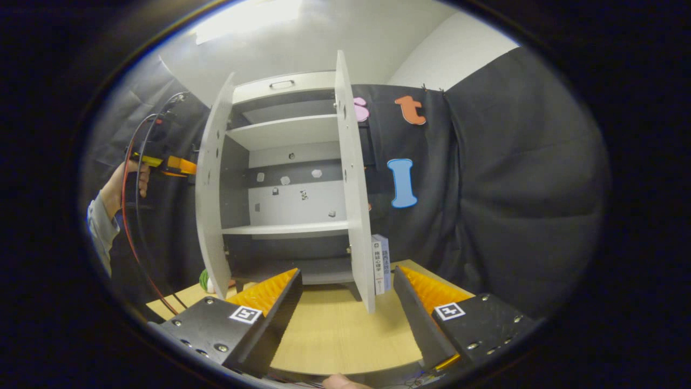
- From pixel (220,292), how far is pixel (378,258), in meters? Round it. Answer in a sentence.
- Taking depth into account, pixel (220,292) and pixel (378,258) are 0.55 m apart.
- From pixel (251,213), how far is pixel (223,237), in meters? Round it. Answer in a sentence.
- Taking depth into account, pixel (251,213) and pixel (223,237) are 0.28 m apart.
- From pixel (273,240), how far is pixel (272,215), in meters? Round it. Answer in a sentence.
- Taking depth into account, pixel (273,240) and pixel (272,215) are 0.14 m apart.
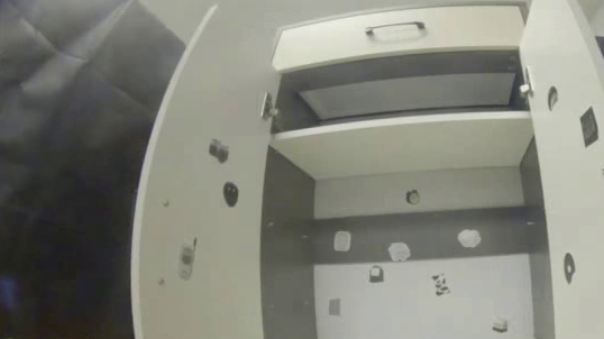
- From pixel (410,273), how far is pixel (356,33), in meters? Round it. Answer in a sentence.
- Taking depth into account, pixel (410,273) and pixel (356,33) are 0.57 m apart.
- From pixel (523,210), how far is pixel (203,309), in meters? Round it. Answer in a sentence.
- Taking depth into account, pixel (523,210) and pixel (203,309) are 0.65 m apart.
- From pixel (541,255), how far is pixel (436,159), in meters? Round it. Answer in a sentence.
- Taking depth into account, pixel (541,255) and pixel (436,159) are 0.30 m apart.
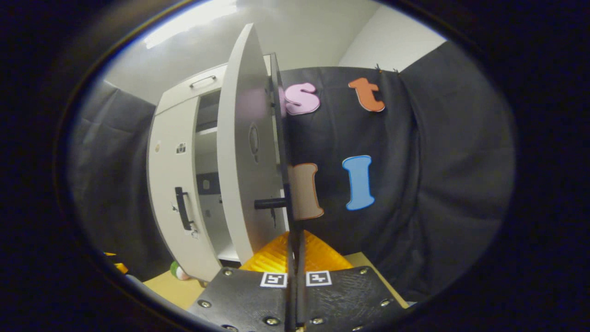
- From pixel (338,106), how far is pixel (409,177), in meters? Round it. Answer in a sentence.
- Taking depth into account, pixel (338,106) and pixel (409,177) are 0.56 m apart.
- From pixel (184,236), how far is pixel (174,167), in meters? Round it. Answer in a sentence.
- Taking depth into account, pixel (184,236) and pixel (174,167) are 0.25 m apart.
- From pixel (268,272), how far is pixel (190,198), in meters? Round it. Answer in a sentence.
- Taking depth into account, pixel (268,272) and pixel (190,198) are 0.37 m apart.
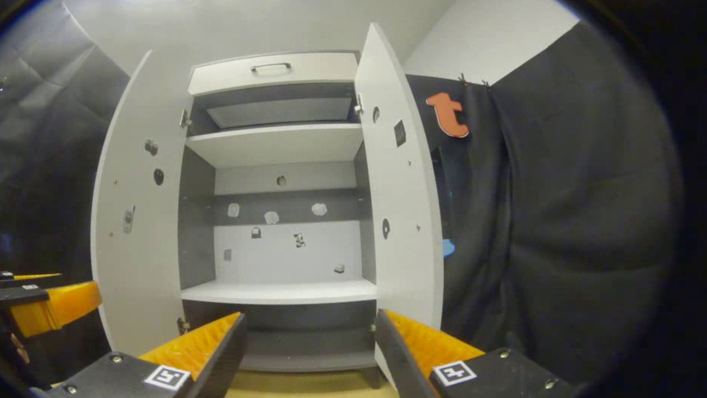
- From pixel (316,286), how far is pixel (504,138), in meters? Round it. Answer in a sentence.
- Taking depth into account, pixel (316,286) and pixel (504,138) are 1.07 m apart.
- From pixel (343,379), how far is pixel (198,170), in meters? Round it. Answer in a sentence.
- Taking depth into account, pixel (343,379) and pixel (198,170) are 0.81 m apart.
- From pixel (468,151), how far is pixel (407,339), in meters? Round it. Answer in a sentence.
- Taking depth into account, pixel (468,151) and pixel (407,339) are 1.02 m apart.
